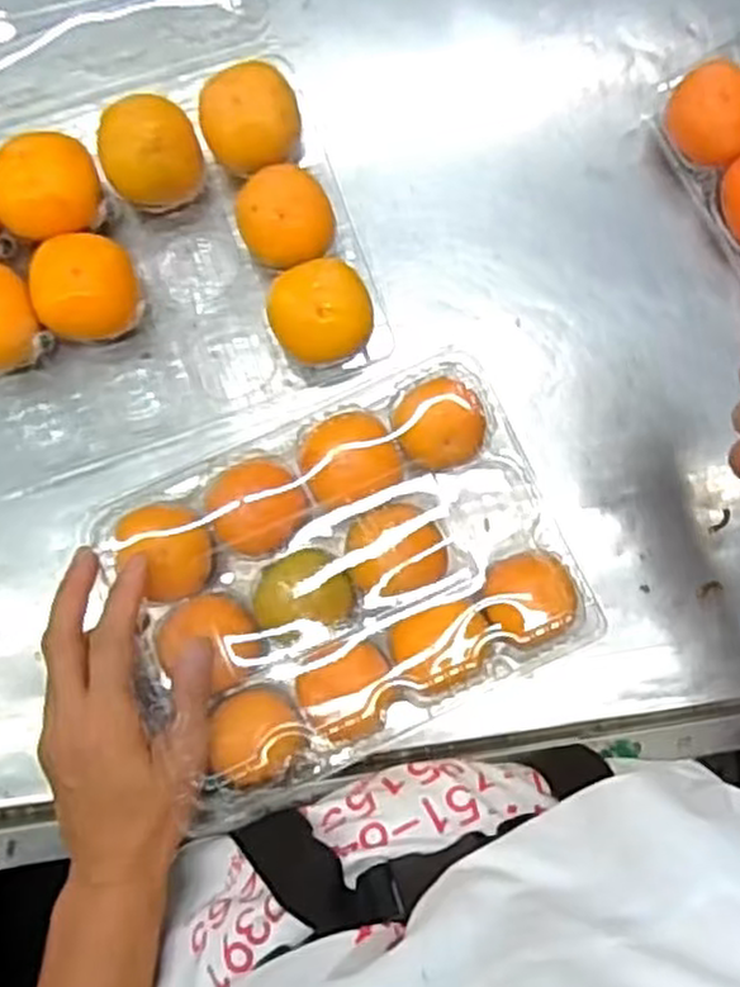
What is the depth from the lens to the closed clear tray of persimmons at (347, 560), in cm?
44.0
